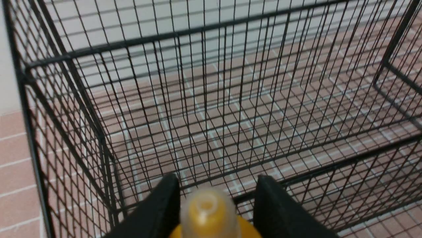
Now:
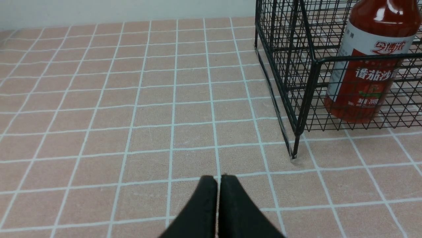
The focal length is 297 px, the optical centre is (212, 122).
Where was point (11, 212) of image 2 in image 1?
out of view
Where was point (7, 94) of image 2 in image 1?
out of view
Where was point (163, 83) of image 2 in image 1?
out of view
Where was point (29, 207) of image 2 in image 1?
out of view
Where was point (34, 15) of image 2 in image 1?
out of view
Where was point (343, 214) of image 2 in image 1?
out of view
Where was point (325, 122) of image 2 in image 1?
out of view
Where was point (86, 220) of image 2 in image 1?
out of view
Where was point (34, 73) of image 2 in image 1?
out of view
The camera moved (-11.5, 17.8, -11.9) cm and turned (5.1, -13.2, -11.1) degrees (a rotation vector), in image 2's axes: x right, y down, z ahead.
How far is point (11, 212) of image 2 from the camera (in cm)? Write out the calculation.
Match in image 1: out of view, so can't triangulate
Estimated depth ≈ 26.9 cm
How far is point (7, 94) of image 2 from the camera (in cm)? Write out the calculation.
Match in image 1: out of view, so can't triangulate
Estimated depth ≈ 40.3 cm
